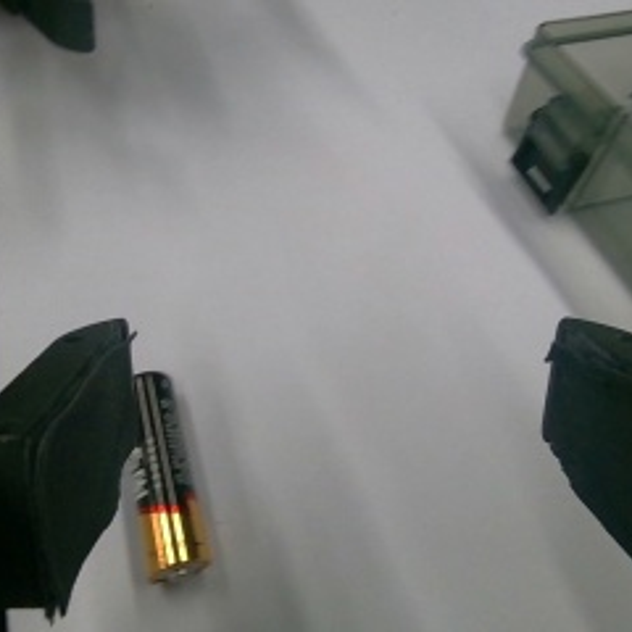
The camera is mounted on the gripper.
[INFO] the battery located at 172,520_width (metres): 0.013
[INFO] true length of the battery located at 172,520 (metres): 0.051
